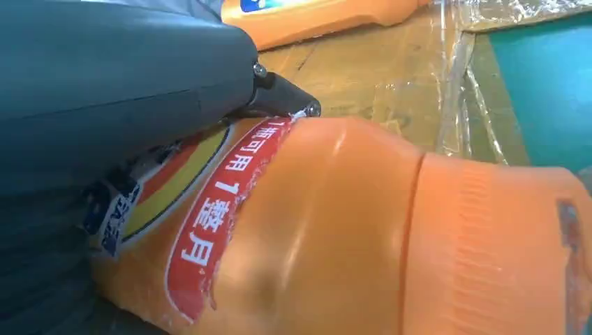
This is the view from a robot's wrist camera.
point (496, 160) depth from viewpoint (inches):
5.9
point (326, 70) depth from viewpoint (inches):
11.1
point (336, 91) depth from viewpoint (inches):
9.6
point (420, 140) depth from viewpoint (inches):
6.8
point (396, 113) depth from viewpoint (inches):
7.8
